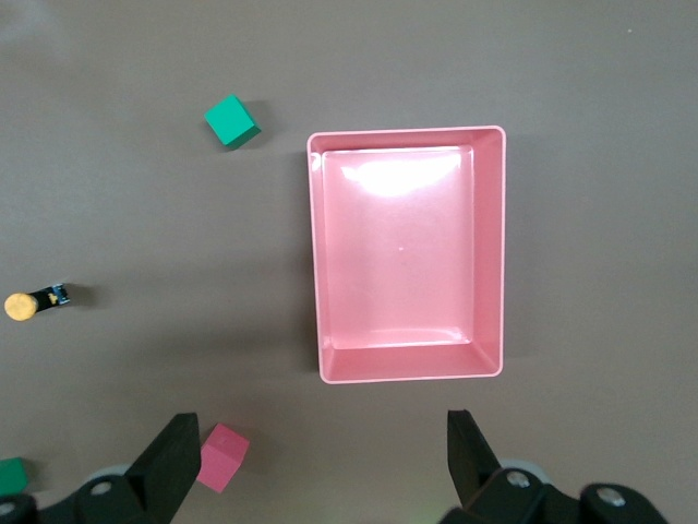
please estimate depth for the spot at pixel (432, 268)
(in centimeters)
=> Approximately 63.4 centimeters.
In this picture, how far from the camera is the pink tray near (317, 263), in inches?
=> About 22.2 inches.
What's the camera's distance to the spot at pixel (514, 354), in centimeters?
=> Its depth is about 65.6 centimeters.
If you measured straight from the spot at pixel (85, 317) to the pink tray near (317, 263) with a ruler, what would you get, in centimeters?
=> The distance is about 38.2 centimeters.
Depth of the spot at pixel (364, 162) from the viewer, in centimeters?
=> Its depth is about 60.8 centimeters.
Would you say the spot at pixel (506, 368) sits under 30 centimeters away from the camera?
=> No
